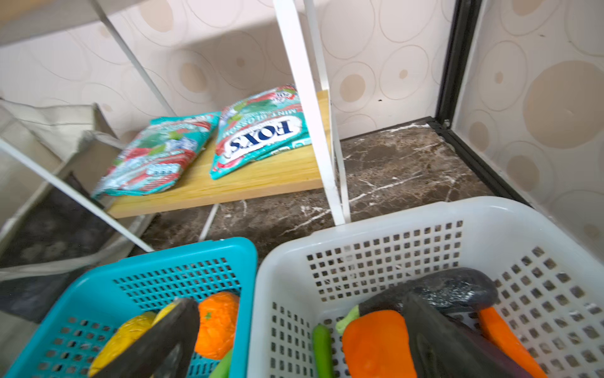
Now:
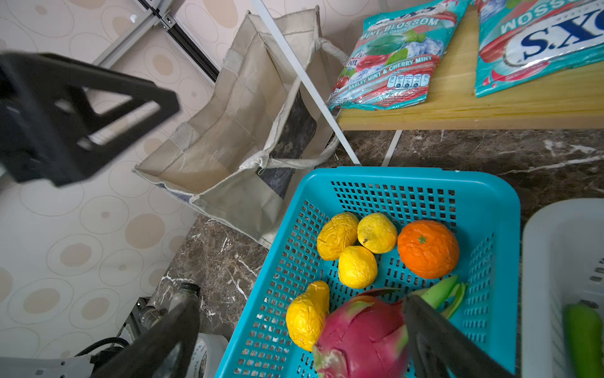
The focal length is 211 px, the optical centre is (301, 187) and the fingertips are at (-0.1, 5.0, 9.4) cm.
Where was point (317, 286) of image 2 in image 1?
out of view
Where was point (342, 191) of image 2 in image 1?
[130, 288]
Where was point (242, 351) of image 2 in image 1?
out of view
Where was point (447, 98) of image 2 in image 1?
[197, 182]
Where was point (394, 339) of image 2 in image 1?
out of view
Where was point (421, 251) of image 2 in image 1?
[206, 329]
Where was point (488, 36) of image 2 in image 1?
[219, 139]
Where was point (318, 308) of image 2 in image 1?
out of view
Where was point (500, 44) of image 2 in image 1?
[222, 144]
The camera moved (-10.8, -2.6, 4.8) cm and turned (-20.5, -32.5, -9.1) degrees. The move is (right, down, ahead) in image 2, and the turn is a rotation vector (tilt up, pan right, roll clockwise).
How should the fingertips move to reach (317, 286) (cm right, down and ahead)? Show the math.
In image 1: out of view, so can't triangulate
Depth ≈ 32.5 cm
Right of the camera ≈ 2.5 cm
Down from the camera ≈ 14.3 cm
Offset = (right, down, depth) - fingertips = (2.5, 14.3, 32.5) - (-0.1, 5.0, 9.4) = (2.6, 9.3, 23.1) cm
Between the fingers? no
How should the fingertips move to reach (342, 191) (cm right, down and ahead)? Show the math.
In image 1: (130, 288)
Lens distortion: small
Corrected for the turn = (130, 288) rotated by (20.5, 32.5, 9.1) degrees = (278, 181)
Disparity in x = 278 - 342 = -64 px
Pixels from centre = 278 - 301 = -23 px
Depth = (focal length · move right - pixels from centre · move ahead) / disparity = (211 · (-10.8) - (-23) · 4.8) / (-64) = (-2278.8 - (-110.4)) / (-64) = -2168.4 / (-64) = 33.9 cm
Right of the camera = (x - centre x) · depth / focal length = (342 - 301) · 33.9 / 211 = 6.6 cm
Down from the camera = (y - centre y) · depth / focal length = (191 - 187) · 33.9 / 211 = 0.6 cm
Offset = (right, down, depth) - fingertips = (6.6, 0.6, 33.9) - (-0.1, 5.0, 9.4) = (6.7, -4.4, 24.5) cm
Between the fingers? no
